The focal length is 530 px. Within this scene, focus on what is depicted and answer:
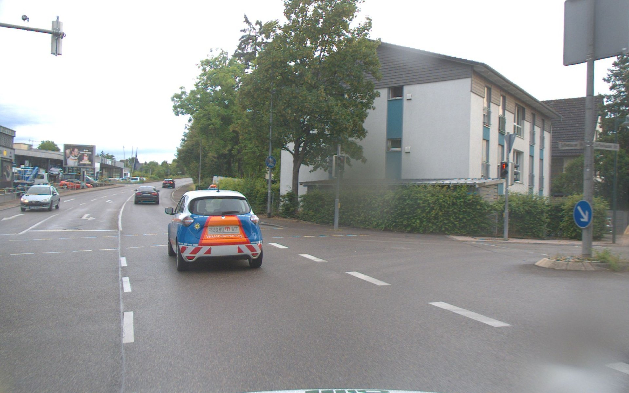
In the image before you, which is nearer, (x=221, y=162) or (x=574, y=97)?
(x=574, y=97)

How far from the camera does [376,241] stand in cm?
1763

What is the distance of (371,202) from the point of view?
77.9 ft

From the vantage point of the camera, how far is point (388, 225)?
23.3m

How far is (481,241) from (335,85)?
36.5ft

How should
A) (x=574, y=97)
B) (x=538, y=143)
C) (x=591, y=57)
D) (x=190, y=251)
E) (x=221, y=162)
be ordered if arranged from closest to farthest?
(x=190, y=251)
(x=591, y=57)
(x=538, y=143)
(x=574, y=97)
(x=221, y=162)

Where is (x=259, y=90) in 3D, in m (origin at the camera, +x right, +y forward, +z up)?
(-2.94, 25.92, 4.79)

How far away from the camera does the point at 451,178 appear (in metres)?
28.3

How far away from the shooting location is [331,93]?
30216 millimetres

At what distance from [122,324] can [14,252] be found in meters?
8.75

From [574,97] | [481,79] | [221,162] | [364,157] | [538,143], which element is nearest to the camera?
[481,79]

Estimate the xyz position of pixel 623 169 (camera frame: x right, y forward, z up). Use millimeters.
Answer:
(23440, 40846, 1770)

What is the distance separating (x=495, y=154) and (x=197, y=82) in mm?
38956

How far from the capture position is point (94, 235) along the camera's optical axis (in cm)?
1834

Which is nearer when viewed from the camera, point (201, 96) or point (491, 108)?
point (491, 108)

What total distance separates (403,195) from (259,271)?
1405 centimetres

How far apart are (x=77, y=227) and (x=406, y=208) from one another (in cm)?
1396

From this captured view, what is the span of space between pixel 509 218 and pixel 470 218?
72.4 inches

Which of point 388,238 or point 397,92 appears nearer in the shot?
point 388,238

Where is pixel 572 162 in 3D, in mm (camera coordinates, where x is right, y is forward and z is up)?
(20678, 43261, 2408)

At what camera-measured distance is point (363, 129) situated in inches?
1246

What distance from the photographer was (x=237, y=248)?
32.0 feet

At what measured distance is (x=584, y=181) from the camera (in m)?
43.2
